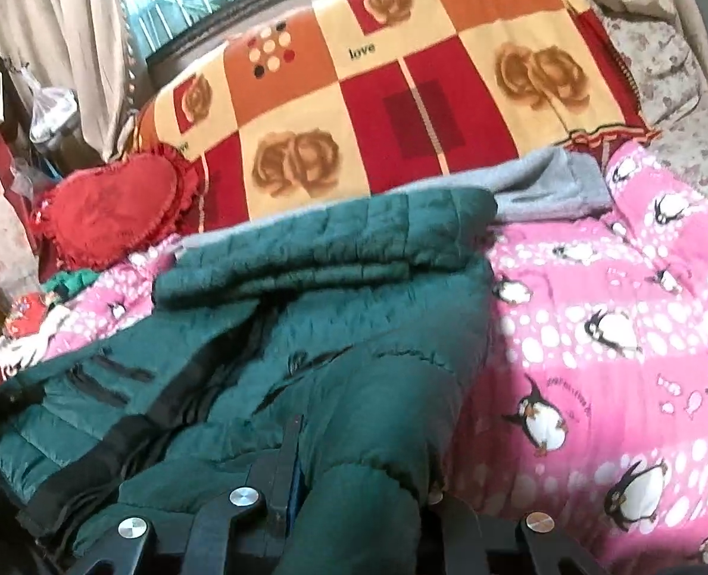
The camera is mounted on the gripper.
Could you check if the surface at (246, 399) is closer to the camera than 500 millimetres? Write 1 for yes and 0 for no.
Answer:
1
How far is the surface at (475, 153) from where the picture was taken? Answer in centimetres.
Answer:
~59 centimetres.
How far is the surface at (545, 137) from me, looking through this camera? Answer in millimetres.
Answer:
~541 millimetres.
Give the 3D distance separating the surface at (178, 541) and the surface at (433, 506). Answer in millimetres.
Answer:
~59 millimetres.
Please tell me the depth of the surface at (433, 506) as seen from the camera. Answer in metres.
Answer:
~0.07 metres.
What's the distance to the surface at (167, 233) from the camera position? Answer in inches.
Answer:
~32 inches.
